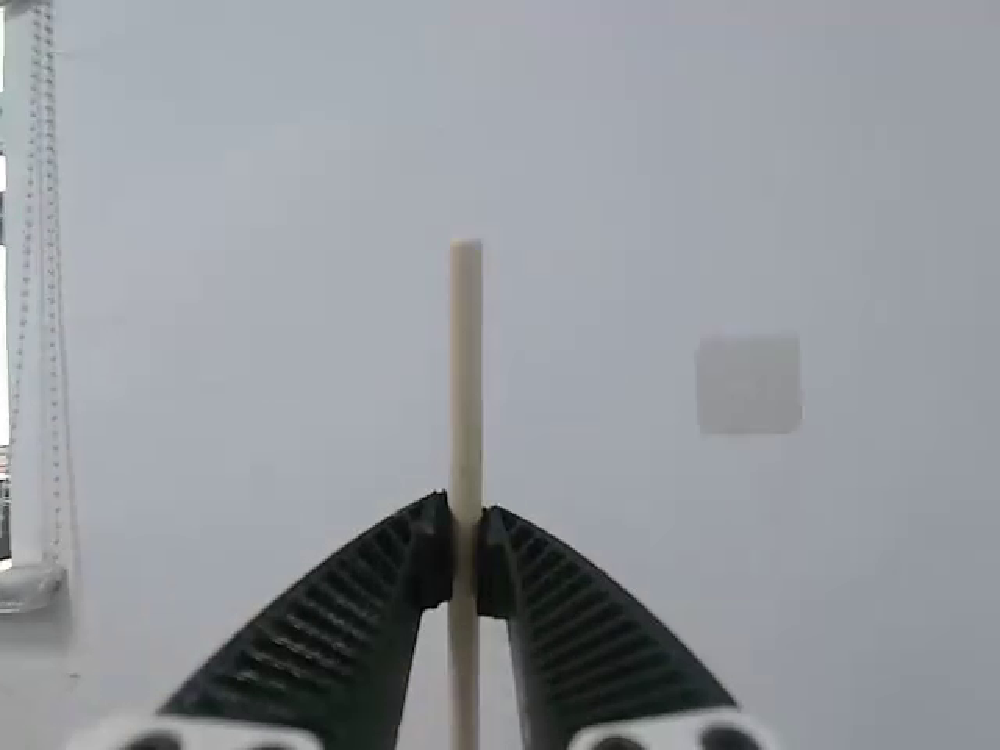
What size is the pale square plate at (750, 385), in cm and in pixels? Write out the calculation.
Physical size ~ 5.3 cm
Edge pixels: (747, 334), (749, 434)
Apparent size = sqrt((749 - 747)**2 + (434 - 334)**2) = 100 px
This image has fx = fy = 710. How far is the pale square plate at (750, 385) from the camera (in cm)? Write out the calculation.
Distance from the camera = focal length * physical size / apparent size = 710 * 5.3 / 100 = 37.6 cm
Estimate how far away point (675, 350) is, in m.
0.391
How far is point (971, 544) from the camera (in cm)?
34.7
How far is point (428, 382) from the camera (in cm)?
43.8
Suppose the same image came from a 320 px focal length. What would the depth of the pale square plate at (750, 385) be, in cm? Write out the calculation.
Distance from the camera = focal length * physical size / apparent size = 320 * 5.3 / 100 = 17.0 cm
